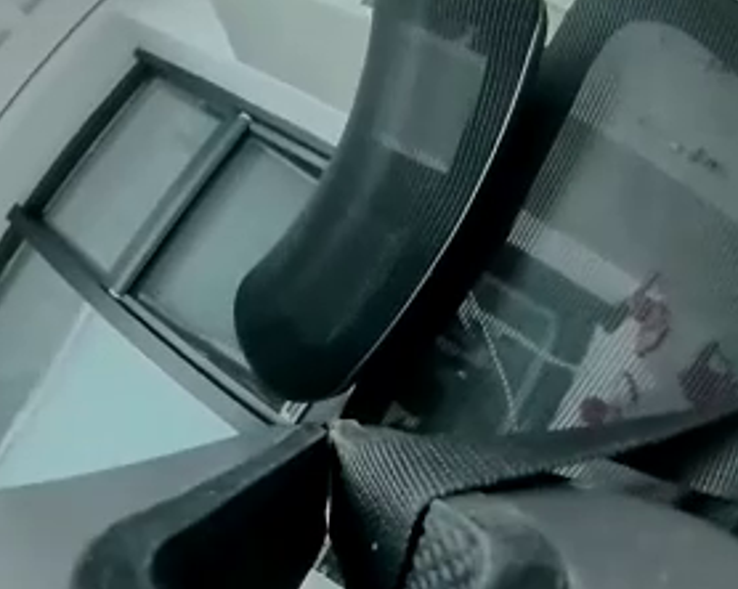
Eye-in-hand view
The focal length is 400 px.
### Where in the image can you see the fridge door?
Fridge door not found.

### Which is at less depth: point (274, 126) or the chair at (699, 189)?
The chair at (699, 189).

